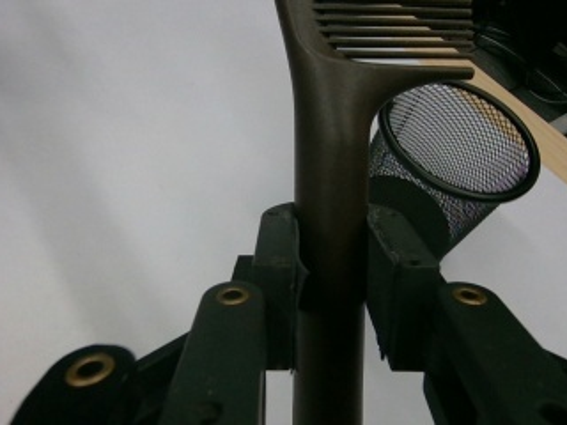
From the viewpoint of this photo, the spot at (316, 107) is 3.1 in away.
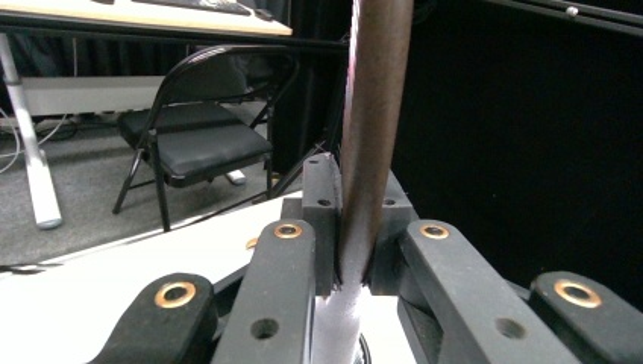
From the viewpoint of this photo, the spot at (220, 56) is 29.8 in away.
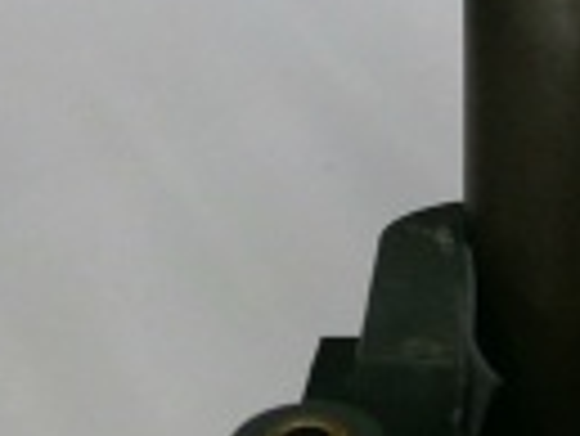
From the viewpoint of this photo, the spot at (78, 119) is 13.9 in away.
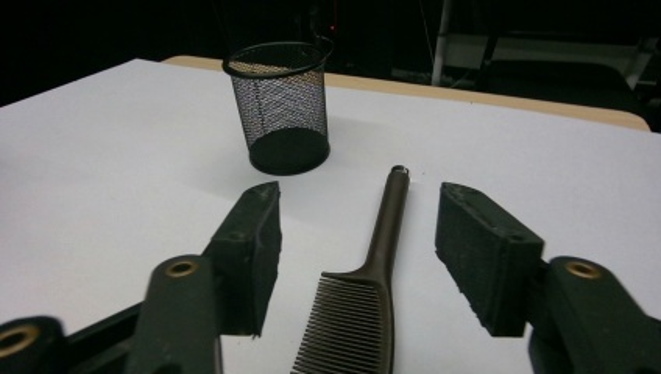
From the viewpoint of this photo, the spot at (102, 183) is 12.8 in away.
